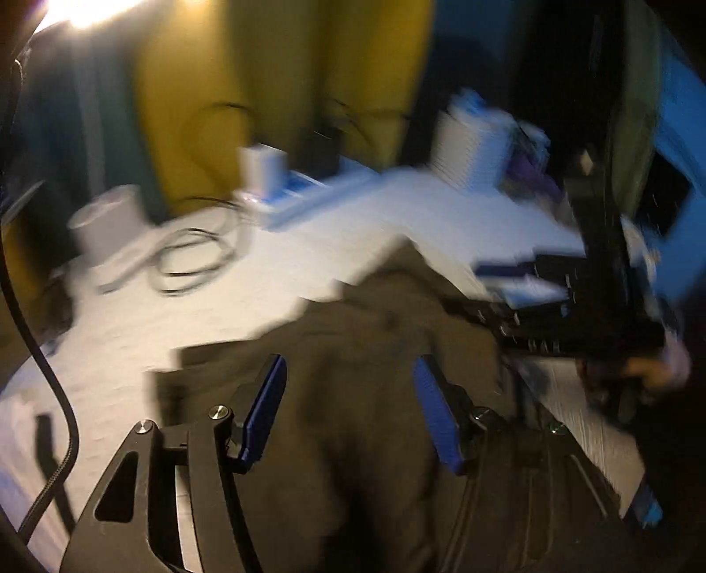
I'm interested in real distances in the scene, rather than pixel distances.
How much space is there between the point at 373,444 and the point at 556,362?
20.7 cm

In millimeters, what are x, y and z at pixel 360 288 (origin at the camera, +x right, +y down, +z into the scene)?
(8, -3, 237)

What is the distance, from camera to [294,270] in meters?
0.259

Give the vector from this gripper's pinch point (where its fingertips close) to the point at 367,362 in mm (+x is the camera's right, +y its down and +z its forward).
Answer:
(12, 15, 56)

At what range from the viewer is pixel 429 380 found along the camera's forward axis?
98 millimetres

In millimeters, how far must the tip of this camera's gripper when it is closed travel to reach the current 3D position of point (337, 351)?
58

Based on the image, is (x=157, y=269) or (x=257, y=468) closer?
(x=257, y=468)

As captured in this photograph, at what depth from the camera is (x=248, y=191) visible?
0.303m

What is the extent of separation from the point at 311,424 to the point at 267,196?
256mm

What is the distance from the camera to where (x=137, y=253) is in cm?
23.6

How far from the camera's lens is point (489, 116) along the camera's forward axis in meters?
0.317

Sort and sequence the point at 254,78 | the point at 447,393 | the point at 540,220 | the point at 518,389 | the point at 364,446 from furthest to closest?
the point at 540,220 > the point at 254,78 > the point at 518,389 > the point at 364,446 > the point at 447,393

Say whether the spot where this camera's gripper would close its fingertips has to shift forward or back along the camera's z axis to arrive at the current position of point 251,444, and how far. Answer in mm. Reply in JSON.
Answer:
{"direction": "back", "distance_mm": 61}

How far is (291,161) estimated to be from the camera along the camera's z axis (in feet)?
1.121

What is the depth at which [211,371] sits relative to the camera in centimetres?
16.6

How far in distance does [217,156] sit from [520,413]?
0.405m

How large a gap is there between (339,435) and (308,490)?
41 mm

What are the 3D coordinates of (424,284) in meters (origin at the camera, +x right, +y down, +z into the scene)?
(0.068, -0.006, 0.244)

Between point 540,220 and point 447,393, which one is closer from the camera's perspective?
point 447,393

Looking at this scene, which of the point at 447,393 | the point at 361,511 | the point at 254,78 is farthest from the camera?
the point at 254,78

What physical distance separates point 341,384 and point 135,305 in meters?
0.212

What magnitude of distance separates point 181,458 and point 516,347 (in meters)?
0.185

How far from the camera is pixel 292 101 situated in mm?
279

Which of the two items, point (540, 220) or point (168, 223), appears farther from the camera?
point (540, 220)

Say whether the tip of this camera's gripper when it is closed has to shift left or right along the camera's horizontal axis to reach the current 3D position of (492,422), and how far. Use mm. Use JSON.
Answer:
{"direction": "right", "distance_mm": 45}

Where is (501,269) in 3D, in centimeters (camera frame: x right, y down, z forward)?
(14.2, -2.1, 22.9)

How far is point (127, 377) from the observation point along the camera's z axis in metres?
0.159
